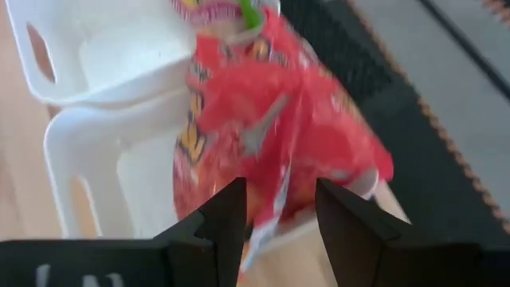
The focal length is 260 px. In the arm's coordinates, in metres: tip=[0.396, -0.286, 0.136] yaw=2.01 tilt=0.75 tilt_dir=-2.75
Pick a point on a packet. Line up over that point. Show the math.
Packet: at (275, 200)
Spot straight below the gripper: (275, 203)
Error right in the picture: about 0.000 m
Error up in the picture: about 0.001 m
Picture right, in the arm's axes = (cos(yaw), sin(yaw)) = (cos(2.01), sin(2.01)) = (-0.425, 0.905)
Picture up, in the arm's axes = (-sin(yaw), cos(yaw)) = (-0.905, -0.425)
Move = error right * picture right + error up * picture up = 0.000 * (-0.425, 0.905) + 0.001 * (-0.905, -0.425) = (-0.001, 0.000) m
Goal = tip + move = (0.396, -0.286) + (-0.001, 0.000) = (0.395, -0.286) m
Distance to move = sqrt((-0.001)^2 + 0.000^2) = 0.001 m
Already lined up (within 0.02 m)? 0.001 < 0.02, so yes
